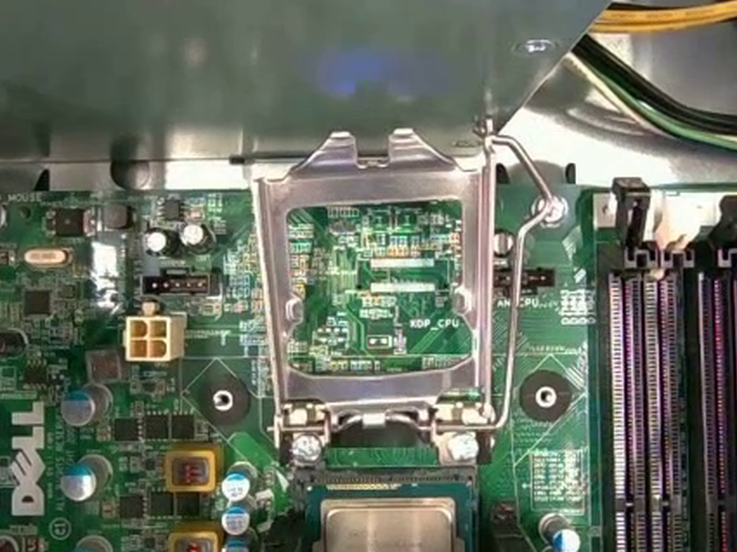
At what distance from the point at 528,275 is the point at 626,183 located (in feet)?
0.10

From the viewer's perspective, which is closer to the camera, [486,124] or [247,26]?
[247,26]

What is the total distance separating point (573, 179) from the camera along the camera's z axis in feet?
0.56

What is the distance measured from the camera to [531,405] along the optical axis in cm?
16.1

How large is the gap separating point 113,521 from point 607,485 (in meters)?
0.12

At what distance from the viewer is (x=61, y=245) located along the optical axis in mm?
161

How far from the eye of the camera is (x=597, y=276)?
16.0 centimetres

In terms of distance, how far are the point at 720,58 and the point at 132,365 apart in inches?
6.49

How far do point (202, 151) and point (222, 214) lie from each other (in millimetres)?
15

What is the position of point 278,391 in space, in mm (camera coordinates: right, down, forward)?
(-20, 25, 151)

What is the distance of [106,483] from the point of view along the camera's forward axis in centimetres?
15.9

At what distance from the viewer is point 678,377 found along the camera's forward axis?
160 mm

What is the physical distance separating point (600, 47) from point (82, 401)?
0.460 feet

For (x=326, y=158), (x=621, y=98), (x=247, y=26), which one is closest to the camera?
(x=247, y=26)

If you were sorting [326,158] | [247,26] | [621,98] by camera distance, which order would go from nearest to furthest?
[247,26] → [326,158] → [621,98]

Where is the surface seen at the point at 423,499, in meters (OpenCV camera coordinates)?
(0.012, 0.050, 0.154)

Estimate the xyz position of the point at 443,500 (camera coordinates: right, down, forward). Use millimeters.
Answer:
(17, 50, 155)

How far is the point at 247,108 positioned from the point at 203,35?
0.04m

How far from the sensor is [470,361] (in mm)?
157

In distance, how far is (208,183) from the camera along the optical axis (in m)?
0.17

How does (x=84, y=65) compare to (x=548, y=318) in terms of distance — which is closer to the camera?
(x=84, y=65)

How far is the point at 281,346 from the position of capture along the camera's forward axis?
0.15m

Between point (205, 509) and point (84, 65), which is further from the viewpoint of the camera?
point (205, 509)
